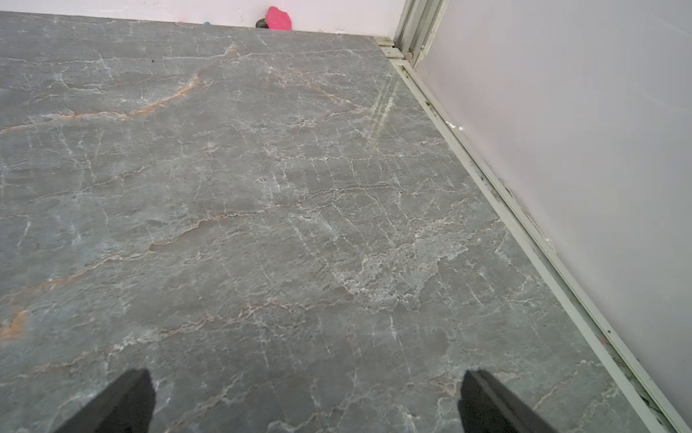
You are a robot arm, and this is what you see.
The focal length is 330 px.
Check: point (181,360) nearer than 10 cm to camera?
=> No
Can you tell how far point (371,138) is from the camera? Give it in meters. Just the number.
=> 0.295
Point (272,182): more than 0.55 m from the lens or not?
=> No
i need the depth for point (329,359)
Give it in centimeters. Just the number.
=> 17.2
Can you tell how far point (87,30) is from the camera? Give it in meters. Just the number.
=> 0.284
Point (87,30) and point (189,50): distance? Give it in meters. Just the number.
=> 0.099
